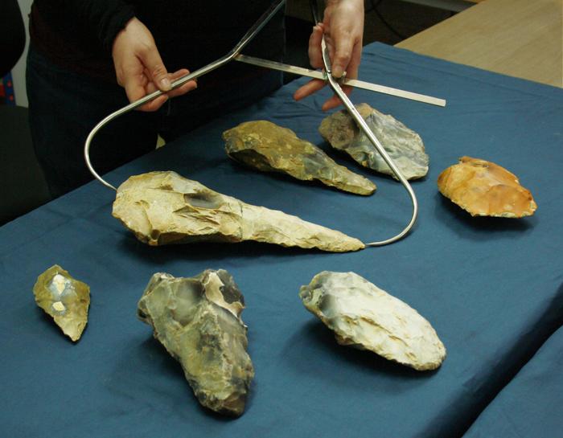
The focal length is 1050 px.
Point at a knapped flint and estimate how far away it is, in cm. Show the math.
Location: (211, 215)
Edge pixels: (115, 201), (363, 247)
Size in pixels = √((363 - 115)² + (247 - 201)²) = 252 px
True size ≈ 30.0 cm
Depth = focal length · true size / size in pixels = 1050 · 30.0 / 252 = 125.0 cm
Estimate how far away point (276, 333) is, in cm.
113.9
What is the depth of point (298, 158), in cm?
139.4
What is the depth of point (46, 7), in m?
1.429
